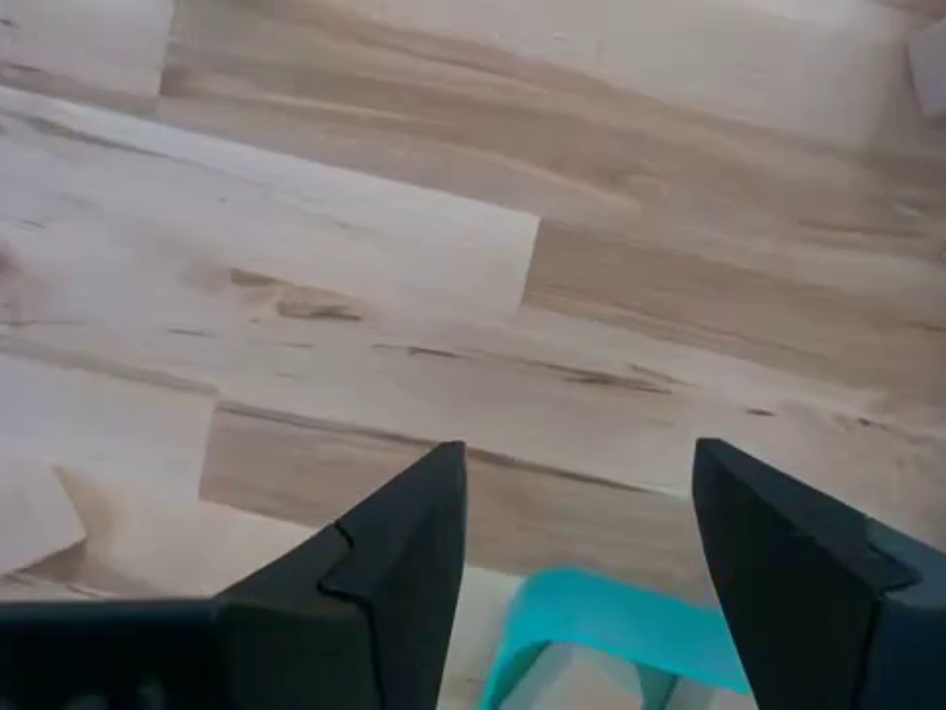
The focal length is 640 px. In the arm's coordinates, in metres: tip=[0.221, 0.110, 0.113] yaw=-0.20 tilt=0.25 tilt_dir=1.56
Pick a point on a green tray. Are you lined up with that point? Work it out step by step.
Green tray: pixel (578, 610)
Spot straight below the gripper: (571, 370)
Gap right in the image ≈ 0.003 m
Gap up in the image ≈ -0.074 m
Image right, in the arm's axes = (cos(yaw), sin(yaw)) = (cos(-0.20), sin(-0.20)) = (0.980, -0.199)
Image up, in the arm's axes = (-sin(yaw), cos(yaw)) = (0.199, 0.980)
Move = gap right * image right + gap up * image up = 0.003 * (0.980, -0.199) + (-0.074) * (0.199, 0.980) = (-0.012, -0.073) m
Target = tip + move = (0.221, 0.110) + (-0.012, -0.073) = (0.209, 0.037) m
Distance to move = sqrt((-0.012)^2 + (-0.073)^2) = 0.074 m
Lined up (within 0.02 m)? 0.074 >= 0.02, so no
